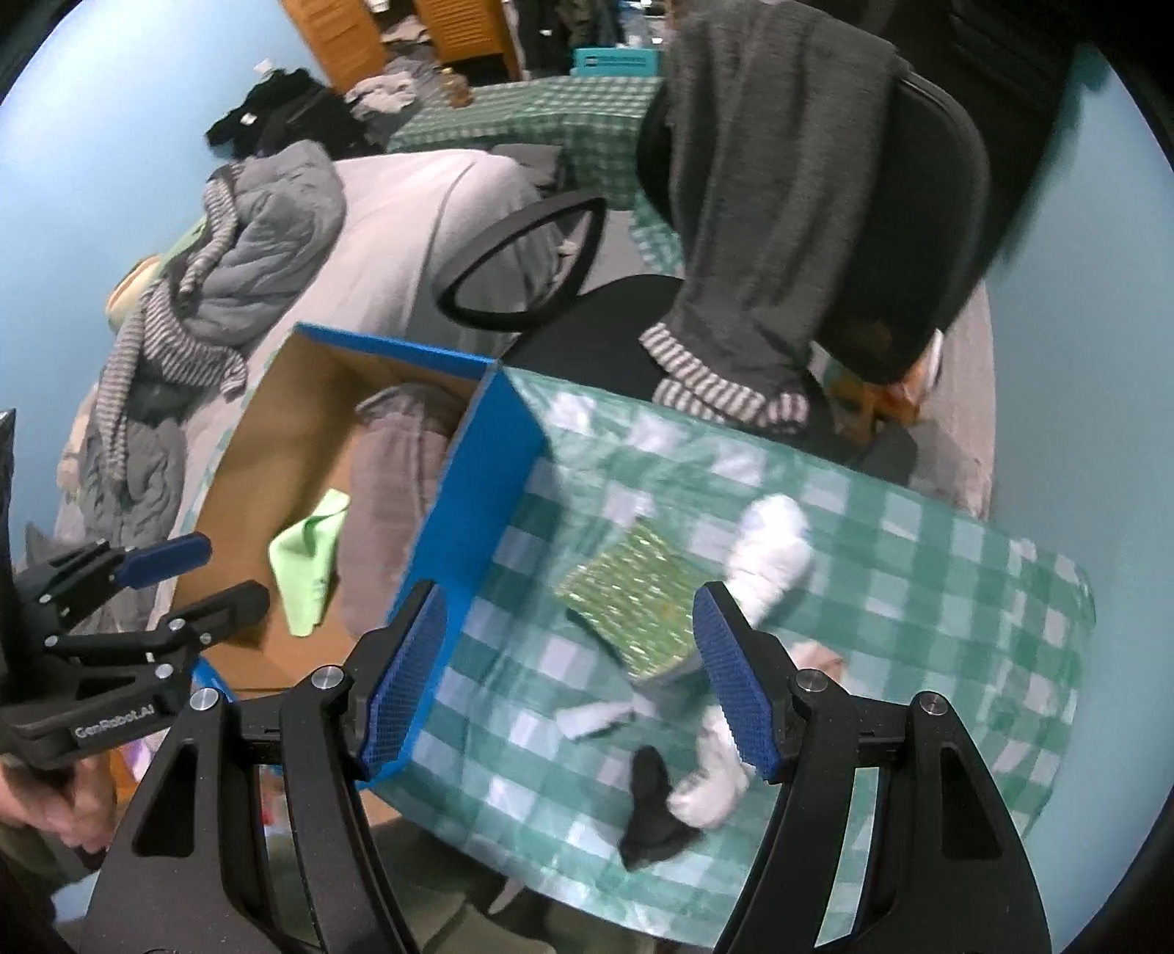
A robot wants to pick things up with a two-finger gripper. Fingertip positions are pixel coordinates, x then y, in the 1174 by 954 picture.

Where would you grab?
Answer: [[583, 688], [602, 743]]

